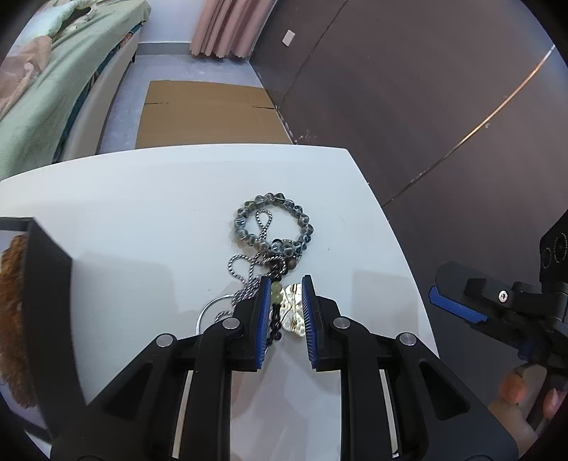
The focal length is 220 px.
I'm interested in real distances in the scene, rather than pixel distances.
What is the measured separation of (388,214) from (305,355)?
58.9 centimetres

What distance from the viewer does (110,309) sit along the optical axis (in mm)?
100

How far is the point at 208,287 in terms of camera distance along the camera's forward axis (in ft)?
0.454

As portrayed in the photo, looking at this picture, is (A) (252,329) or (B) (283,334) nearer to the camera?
(A) (252,329)

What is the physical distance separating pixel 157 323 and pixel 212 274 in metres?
0.052

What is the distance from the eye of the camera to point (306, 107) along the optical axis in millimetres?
865

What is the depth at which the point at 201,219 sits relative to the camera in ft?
0.518

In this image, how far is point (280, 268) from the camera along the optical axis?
6.31 inches

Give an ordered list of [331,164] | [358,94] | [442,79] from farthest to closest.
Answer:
[358,94]
[442,79]
[331,164]

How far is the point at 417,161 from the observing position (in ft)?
1.672

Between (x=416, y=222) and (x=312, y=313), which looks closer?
(x=312, y=313)

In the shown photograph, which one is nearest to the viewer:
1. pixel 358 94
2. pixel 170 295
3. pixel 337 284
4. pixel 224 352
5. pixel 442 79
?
pixel 224 352

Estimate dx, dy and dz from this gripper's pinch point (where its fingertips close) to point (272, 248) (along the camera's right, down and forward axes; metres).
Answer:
(-0.008, -0.020, 0.031)

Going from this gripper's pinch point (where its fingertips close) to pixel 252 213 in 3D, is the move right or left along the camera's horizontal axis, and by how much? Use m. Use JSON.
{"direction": "left", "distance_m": 0.026}

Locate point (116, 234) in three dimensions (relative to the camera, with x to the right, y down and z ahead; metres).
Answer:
(-0.120, 0.005, 0.122)

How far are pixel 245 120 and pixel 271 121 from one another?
0.143m

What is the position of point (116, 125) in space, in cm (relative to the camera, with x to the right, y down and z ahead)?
(-69.2, -42.4, 62.6)

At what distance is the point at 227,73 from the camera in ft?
3.601

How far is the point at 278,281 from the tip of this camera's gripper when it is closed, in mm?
29

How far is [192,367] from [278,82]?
128.0cm

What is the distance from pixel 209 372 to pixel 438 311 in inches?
26.69

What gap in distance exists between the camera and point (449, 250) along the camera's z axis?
0.459 meters

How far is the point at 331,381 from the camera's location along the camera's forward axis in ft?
0.455

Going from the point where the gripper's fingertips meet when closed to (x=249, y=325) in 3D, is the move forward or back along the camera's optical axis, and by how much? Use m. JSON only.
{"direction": "back", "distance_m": 0.045}

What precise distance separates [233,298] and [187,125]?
2.866ft

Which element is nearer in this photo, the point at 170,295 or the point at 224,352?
the point at 224,352

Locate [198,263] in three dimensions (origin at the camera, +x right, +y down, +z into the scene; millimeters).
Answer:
(-60, 25, 143)
